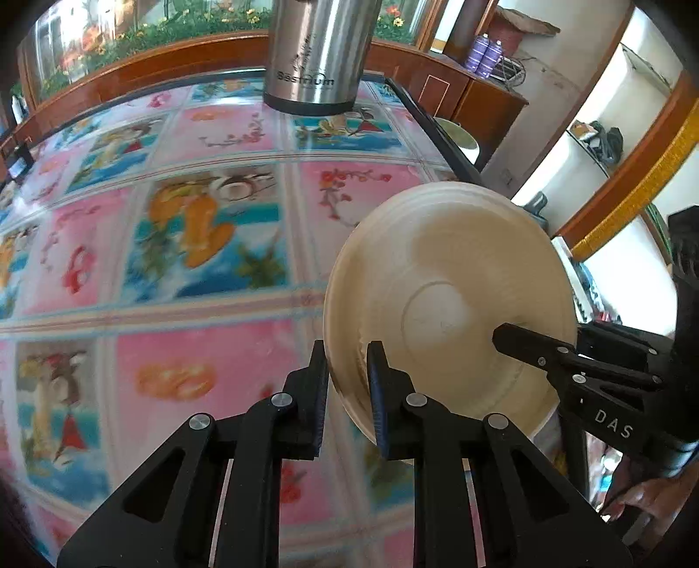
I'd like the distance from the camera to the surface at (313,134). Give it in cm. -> 25.9
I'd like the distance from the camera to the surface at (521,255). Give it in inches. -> 5.6
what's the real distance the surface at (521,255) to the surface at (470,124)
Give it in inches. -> 50.1
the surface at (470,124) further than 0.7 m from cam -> yes
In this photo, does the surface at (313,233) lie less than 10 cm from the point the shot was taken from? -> no
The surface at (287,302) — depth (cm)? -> 16.7
